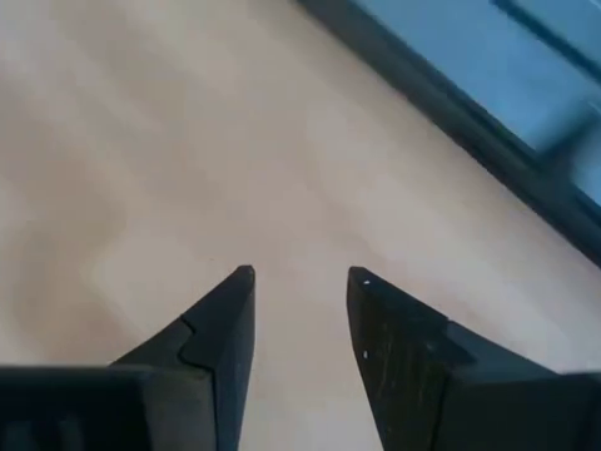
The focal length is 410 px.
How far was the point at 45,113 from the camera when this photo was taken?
10.07 inches

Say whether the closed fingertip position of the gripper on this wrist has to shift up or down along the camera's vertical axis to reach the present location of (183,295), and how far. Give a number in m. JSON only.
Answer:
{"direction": "down", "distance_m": 0.023}

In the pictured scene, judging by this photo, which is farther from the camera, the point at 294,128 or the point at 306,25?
the point at 306,25

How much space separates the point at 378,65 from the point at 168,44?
0.154m

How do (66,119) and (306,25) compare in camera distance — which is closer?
(66,119)

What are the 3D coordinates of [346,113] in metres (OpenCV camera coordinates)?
(0.031, -0.079, 0.288)

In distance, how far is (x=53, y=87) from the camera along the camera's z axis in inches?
10.33

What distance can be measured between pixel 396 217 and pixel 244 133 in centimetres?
11.5

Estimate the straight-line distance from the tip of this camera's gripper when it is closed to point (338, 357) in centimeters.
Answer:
14.3

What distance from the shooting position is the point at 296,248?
0.254m

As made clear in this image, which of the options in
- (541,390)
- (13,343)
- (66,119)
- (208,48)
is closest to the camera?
(541,390)

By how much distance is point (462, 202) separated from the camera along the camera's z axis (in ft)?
0.921

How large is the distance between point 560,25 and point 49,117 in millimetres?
397

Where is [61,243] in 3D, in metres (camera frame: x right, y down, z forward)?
(-0.145, 0.011, 0.233)

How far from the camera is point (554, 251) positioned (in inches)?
11.07

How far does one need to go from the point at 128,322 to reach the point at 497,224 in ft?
0.798

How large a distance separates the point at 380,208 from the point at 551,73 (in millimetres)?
186

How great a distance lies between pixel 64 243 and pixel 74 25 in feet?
0.540

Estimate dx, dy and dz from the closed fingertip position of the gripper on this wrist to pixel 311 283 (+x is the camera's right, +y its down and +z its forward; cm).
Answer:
(0.4, 1.7, 13.9)

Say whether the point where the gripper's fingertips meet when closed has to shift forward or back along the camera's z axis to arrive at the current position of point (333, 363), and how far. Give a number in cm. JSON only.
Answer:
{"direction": "forward", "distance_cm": 12.7}

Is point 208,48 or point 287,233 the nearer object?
point 287,233

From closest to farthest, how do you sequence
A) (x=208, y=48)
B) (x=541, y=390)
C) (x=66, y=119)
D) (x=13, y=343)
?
1. (x=541, y=390)
2. (x=13, y=343)
3. (x=66, y=119)
4. (x=208, y=48)

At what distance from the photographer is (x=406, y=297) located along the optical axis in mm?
88

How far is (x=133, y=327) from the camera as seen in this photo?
22.5 cm

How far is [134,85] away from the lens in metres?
0.271

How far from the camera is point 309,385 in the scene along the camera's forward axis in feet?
0.759

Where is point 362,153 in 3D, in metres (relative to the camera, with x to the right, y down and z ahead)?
(0.042, -0.049, 0.280)
